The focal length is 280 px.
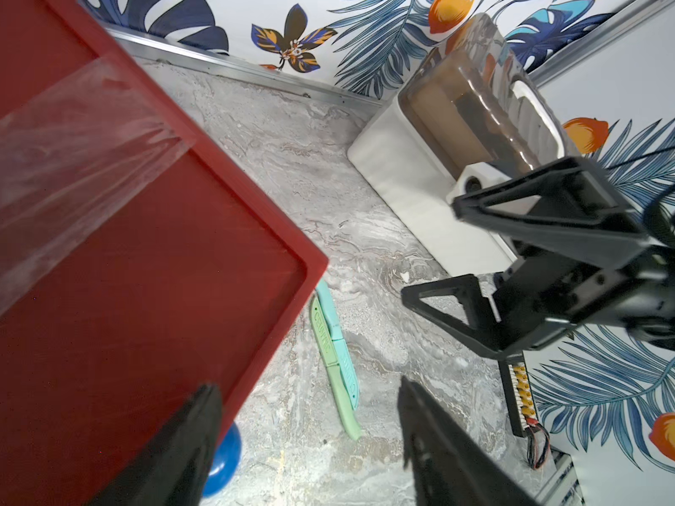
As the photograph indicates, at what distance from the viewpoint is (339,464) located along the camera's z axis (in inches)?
14.19

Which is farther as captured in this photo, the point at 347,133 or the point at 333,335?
the point at 347,133

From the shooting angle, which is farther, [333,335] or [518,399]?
[518,399]

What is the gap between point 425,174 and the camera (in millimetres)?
429

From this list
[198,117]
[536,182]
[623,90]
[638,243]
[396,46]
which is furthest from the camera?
[623,90]

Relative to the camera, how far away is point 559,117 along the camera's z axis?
633mm

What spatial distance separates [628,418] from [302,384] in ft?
2.125

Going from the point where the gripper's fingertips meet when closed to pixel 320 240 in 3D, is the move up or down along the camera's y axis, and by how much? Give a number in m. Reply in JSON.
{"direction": "up", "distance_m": 0.064}

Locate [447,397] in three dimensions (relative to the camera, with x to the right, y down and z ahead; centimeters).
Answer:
(17.7, 22.1, 49.6)

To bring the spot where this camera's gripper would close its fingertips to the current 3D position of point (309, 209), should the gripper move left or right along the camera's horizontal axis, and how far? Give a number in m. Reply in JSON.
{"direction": "left", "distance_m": 0.035}

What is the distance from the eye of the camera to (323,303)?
1.277 feet

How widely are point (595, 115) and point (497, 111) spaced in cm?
39.6

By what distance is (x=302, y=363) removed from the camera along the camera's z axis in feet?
1.180

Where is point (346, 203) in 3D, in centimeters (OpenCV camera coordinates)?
(1.3, -7.7, 46.6)

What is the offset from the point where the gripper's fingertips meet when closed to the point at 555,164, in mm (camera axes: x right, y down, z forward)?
(146, -99, 94)

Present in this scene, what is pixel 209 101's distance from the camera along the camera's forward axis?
1.189 feet

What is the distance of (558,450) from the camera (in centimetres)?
68.4

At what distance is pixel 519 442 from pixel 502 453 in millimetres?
63

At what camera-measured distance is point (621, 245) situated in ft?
0.526

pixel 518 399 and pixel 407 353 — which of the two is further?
pixel 518 399

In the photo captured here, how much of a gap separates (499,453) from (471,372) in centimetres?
13.3

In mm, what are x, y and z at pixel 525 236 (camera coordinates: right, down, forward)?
(106, -9, 172)

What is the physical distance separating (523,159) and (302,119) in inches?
12.34

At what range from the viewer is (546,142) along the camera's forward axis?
1.337 ft

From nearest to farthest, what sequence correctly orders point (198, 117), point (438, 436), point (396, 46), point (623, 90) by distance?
point (438, 436)
point (198, 117)
point (396, 46)
point (623, 90)

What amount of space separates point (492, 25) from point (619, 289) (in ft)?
1.319

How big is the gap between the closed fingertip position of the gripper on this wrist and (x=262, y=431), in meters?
0.269
